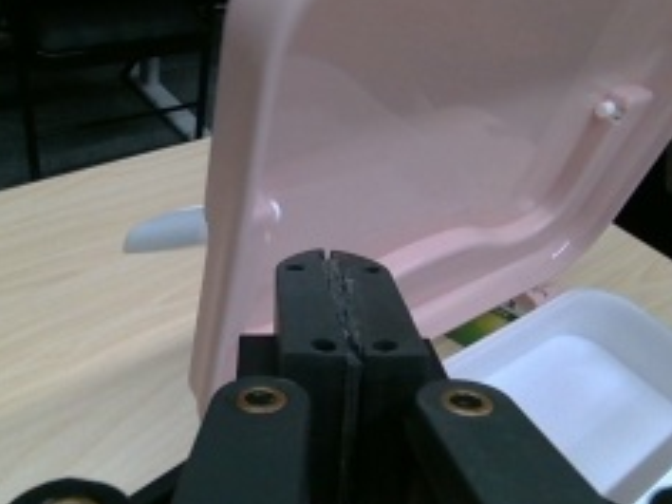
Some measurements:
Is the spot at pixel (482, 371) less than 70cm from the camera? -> Yep.
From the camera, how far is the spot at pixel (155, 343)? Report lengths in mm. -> 388mm.
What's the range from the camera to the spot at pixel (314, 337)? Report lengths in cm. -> 8.3cm.
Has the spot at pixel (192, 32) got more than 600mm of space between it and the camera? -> Yep.
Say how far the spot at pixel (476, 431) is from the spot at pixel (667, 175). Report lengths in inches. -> 9.7in.
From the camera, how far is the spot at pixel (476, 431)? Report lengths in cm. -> 6.8cm.
